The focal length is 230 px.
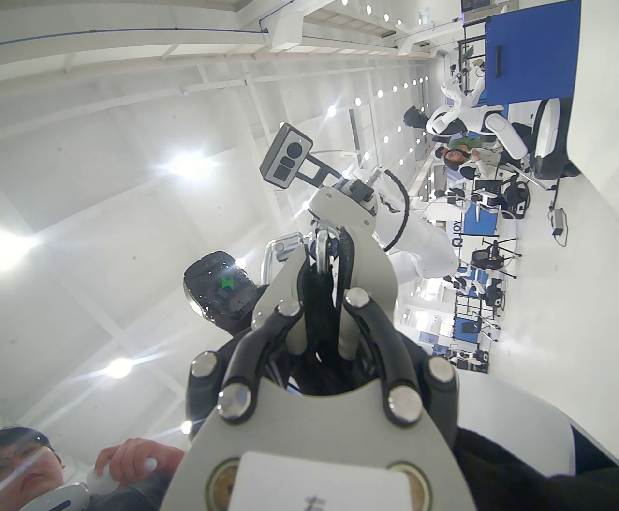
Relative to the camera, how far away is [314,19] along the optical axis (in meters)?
4.310

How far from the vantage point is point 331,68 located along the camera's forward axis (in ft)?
16.709

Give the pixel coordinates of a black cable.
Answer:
(407,213)

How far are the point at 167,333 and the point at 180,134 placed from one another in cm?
288.1

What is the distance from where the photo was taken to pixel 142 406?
3.078m

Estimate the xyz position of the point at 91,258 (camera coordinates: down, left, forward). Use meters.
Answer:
(0.175, 2.643, 2.475)

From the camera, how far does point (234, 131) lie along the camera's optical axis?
3.631 metres

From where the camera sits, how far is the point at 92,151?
7.733 feet

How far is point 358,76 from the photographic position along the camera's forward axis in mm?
5778

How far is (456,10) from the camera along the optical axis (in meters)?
4.906

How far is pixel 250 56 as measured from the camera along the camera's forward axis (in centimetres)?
372.9

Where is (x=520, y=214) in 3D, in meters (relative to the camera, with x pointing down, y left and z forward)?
(-0.400, -2.809, 3.044)

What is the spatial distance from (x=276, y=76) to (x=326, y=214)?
4.956 metres

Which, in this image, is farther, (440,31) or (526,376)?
(440,31)

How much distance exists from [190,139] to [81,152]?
129.6cm

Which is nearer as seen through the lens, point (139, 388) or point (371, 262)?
point (371, 262)

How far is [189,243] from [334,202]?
11.969 ft

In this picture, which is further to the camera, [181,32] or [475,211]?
[475,211]
